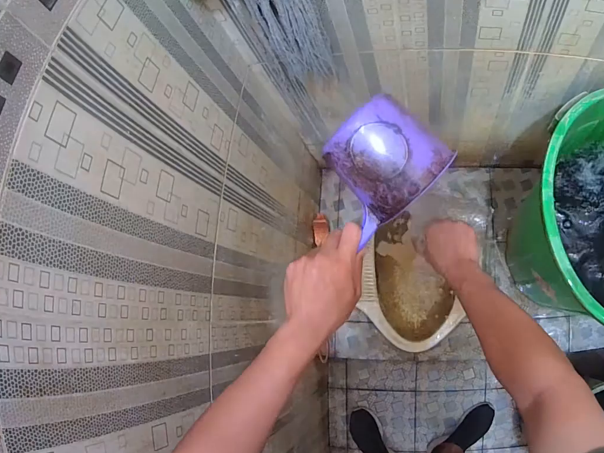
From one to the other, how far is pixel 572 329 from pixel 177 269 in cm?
110.5

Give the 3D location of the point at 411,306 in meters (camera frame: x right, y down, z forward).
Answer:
(0.335, 0.255, 1.081)

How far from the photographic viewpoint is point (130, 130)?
41.2cm

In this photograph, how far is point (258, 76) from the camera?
73.6 cm

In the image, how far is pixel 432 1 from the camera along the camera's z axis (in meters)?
0.456

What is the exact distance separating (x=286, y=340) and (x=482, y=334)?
0.235 meters

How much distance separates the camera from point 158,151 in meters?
0.473

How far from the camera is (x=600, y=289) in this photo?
1.942ft

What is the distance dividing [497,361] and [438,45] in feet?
1.742

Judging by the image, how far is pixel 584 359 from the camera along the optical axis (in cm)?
107.7

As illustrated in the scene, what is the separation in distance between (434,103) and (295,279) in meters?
0.574

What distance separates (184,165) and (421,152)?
35.2 cm

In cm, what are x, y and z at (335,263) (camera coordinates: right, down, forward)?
(3.7, 4.1, 40.3)

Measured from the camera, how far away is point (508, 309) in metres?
0.355

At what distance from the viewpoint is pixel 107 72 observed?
0.358m

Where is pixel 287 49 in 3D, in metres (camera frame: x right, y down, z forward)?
(-0.038, -0.301, 0.573)

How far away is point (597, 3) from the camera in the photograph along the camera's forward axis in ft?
1.107
